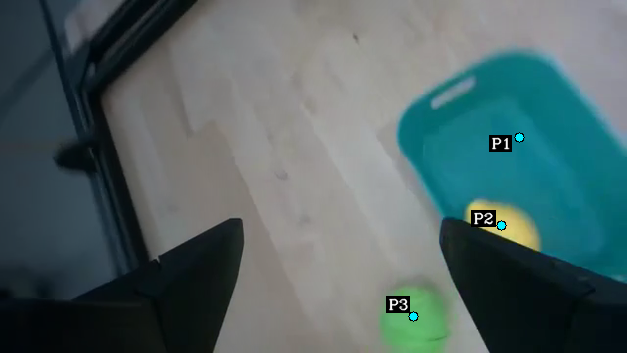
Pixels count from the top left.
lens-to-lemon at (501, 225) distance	20.1 cm
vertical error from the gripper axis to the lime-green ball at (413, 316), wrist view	10.8 cm down
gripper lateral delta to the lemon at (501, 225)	10.8 cm to the right
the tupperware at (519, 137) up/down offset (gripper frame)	0.5 cm up
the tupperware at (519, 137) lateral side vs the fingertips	right
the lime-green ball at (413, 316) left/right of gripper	right
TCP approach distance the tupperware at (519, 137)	13.6 cm
